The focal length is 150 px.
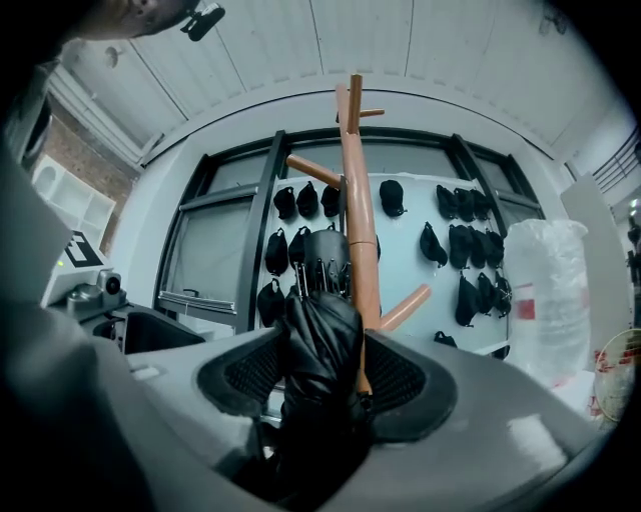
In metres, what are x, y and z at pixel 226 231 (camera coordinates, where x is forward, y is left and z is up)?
(0.936, 0.636, 0.160)

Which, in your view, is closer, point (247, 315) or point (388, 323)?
point (388, 323)

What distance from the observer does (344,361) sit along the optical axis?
8.9 centimetres

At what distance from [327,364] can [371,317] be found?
0.223 feet

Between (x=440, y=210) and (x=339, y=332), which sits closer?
(x=339, y=332)

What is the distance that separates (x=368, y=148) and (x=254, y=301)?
145.2 cm

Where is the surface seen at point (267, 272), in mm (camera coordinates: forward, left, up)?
(828, 294, -100)

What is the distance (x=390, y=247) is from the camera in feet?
2.584

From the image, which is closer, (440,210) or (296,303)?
(296,303)

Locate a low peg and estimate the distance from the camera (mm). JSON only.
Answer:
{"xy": [407, 305], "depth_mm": 147}

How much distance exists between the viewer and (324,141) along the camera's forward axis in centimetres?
118.0

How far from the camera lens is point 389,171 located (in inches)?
40.05

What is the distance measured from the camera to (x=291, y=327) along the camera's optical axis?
3.87 inches

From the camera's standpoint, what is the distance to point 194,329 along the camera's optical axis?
725mm

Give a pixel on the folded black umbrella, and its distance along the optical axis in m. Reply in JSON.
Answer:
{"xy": [319, 336], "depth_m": 0.093}

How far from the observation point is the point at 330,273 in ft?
0.362

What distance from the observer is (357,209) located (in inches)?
6.30

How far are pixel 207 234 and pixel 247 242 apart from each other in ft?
1.524

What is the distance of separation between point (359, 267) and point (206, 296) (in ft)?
3.414
